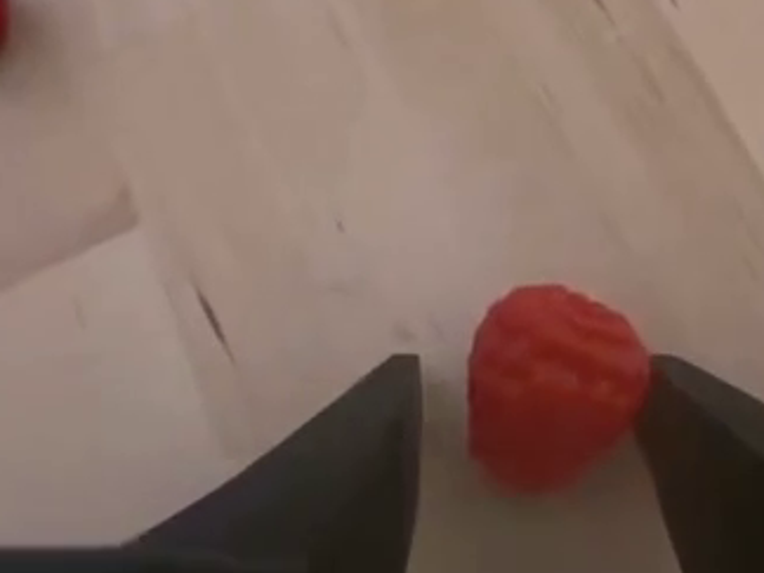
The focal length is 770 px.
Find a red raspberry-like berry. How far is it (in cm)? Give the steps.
Location: (552, 380)
Endpoints: (558, 286), (558, 489)
Size in the image = 489 - 286 = 203 px
Real size ~ 2.8 cm
Distance from the camera = focal length * real size / size in the image = 770 * 2.8 / 203 = 10.6 cm
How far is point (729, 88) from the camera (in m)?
0.13
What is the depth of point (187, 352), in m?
0.12
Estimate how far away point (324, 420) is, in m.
0.08
